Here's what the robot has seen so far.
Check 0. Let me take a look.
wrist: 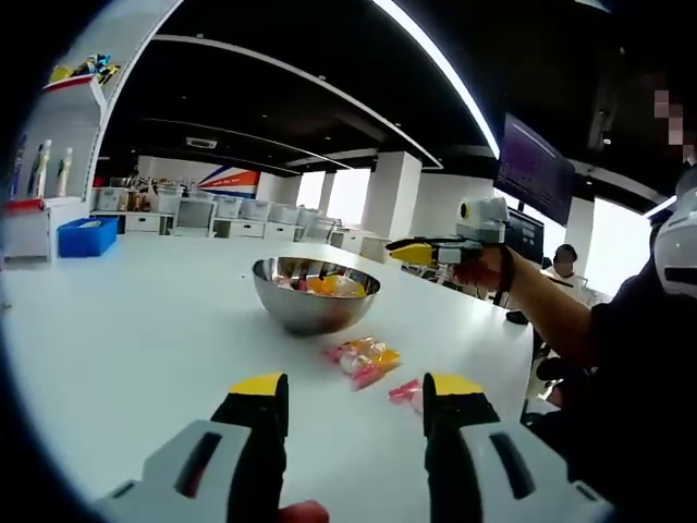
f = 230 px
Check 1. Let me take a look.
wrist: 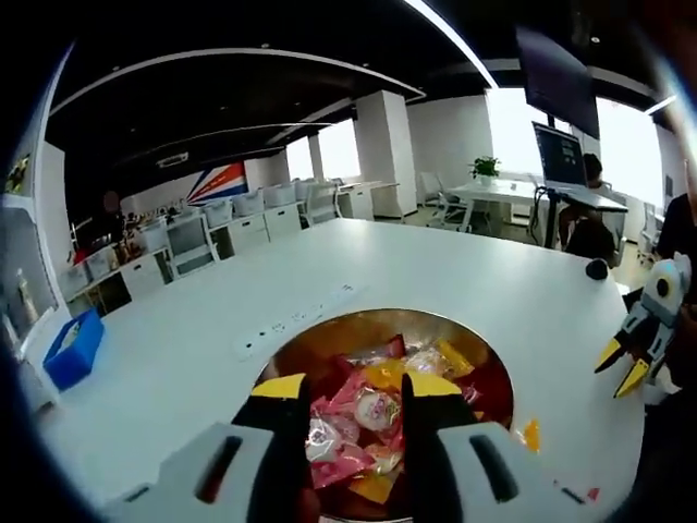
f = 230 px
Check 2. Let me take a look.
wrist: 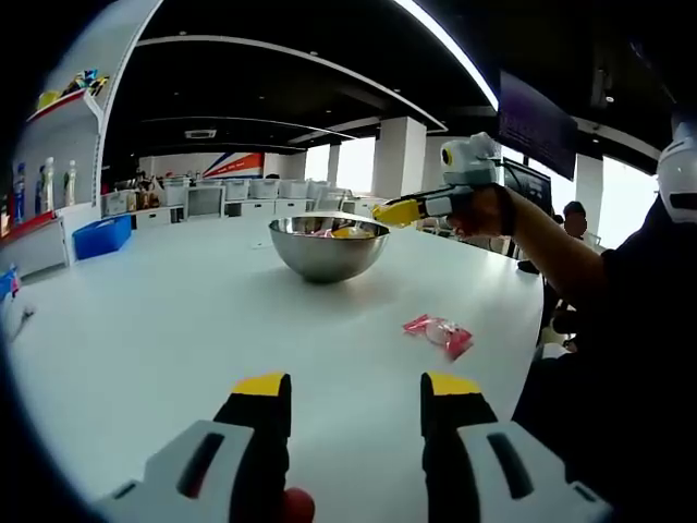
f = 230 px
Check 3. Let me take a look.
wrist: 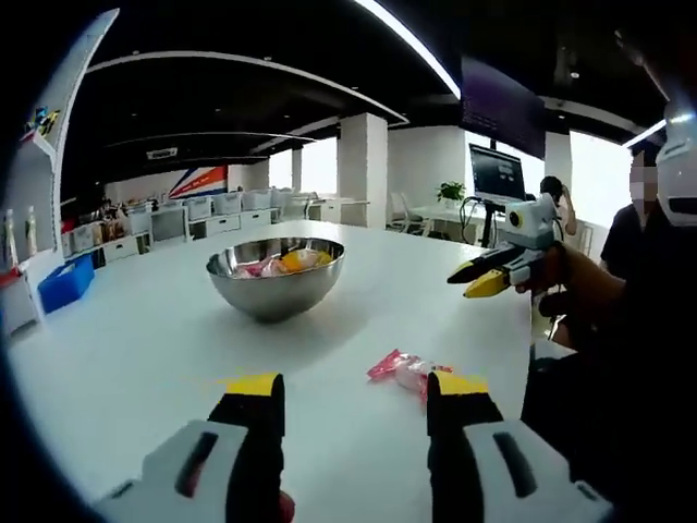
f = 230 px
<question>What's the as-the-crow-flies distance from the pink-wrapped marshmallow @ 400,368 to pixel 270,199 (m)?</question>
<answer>2.74</answer>
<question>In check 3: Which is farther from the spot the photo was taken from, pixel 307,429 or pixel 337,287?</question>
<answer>pixel 337,287</answer>
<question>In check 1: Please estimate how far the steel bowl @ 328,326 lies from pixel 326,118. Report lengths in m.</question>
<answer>5.99</answer>
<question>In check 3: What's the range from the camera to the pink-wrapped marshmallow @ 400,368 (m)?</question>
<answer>0.20</answer>
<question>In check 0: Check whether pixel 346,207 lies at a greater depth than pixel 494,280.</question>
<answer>yes</answer>
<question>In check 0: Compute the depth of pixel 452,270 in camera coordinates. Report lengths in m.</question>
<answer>0.34</answer>
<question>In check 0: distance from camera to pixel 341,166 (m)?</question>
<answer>5.59</answer>
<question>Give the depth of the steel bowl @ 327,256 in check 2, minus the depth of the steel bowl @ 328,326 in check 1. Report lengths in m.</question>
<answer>0.07</answer>
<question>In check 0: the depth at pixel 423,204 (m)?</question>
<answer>5.07</answer>
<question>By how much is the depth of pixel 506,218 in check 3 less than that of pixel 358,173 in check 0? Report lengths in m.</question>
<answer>5.05</answer>
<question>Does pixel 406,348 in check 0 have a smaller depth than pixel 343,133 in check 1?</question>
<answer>yes</answer>
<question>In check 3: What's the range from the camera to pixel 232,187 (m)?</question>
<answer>6.10</answer>
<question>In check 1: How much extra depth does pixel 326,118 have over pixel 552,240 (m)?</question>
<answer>4.13</answer>
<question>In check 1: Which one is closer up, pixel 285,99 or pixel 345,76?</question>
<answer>pixel 345,76</answer>
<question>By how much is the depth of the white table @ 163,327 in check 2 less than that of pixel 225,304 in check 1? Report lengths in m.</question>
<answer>0.28</answer>
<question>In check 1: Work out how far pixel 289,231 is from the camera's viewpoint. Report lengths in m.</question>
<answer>2.39</answer>
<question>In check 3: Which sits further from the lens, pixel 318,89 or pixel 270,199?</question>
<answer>pixel 318,89</answer>
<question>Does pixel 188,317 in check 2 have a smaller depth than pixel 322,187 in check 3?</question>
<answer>yes</answer>
